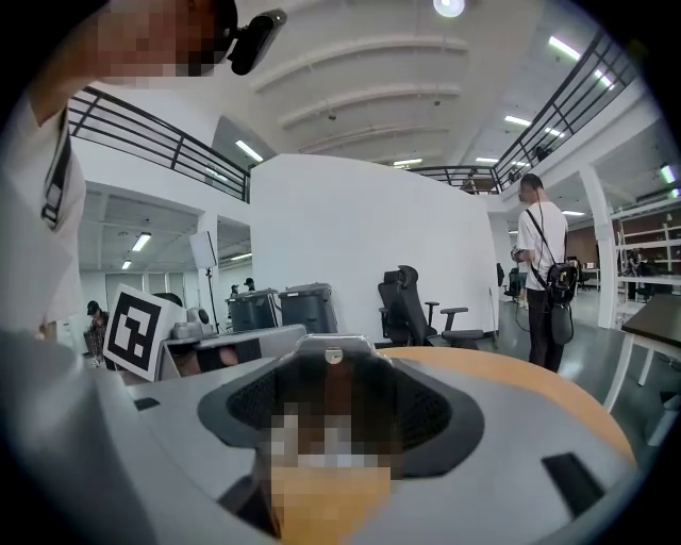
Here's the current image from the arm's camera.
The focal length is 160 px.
the surface at (356,329) camera depth (feet): 7
viewer distance to the surface at (265,319) (feet): 7
distance between the surface at (443,207) and the surface at (268,275) (feet): 10
